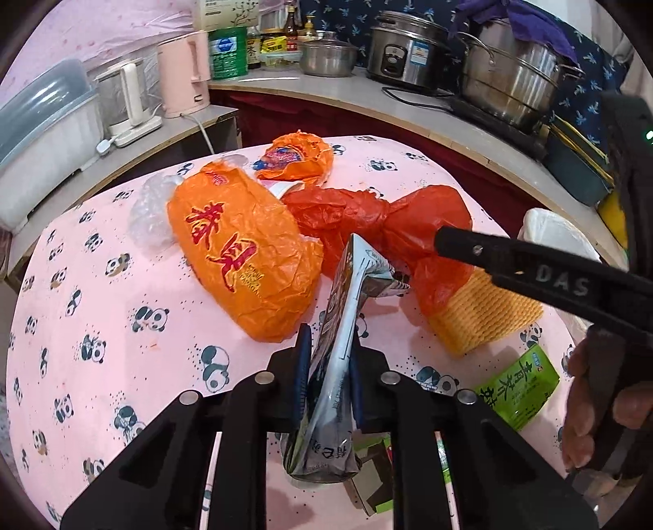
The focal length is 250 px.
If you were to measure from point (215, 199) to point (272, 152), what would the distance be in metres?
0.16

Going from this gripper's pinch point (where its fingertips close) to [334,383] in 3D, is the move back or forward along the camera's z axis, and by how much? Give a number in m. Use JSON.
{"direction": "back", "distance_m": 0.045}

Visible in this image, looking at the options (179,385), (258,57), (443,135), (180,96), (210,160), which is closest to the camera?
(179,385)

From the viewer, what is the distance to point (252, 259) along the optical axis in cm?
14.7

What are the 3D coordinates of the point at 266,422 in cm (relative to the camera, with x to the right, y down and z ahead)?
(-1.8, 4.7, 6.3)

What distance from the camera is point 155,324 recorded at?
161 mm

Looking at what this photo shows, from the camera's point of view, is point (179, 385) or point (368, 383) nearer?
point (368, 383)

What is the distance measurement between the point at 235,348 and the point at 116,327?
116mm

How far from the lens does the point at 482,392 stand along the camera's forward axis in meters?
0.12

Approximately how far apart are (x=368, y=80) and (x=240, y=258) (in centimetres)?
75.8

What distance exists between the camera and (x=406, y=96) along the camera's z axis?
0.52 m

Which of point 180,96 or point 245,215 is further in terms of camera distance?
point 180,96

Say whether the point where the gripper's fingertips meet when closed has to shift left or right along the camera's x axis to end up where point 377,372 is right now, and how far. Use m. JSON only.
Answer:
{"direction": "right", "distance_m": 0.018}

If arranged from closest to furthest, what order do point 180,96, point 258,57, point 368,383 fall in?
point 368,383 < point 180,96 < point 258,57

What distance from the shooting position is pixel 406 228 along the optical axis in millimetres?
164

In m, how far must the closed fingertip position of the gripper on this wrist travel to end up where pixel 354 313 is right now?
0.03

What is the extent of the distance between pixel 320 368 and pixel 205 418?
0.05m

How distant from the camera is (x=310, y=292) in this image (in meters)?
0.15

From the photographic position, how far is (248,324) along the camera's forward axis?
150 millimetres

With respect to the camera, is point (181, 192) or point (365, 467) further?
point (181, 192)

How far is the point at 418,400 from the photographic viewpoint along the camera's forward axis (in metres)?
0.06

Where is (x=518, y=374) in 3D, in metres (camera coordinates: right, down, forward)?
(0.140, 0.080, 0.130)

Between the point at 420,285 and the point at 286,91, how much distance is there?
0.53 m

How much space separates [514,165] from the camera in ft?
1.15

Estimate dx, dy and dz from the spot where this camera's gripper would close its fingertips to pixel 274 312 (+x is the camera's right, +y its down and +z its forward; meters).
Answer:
(-0.031, -0.006, 0.014)

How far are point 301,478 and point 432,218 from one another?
16.6 cm

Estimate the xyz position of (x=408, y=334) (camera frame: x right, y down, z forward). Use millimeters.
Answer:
(60, 52, 175)
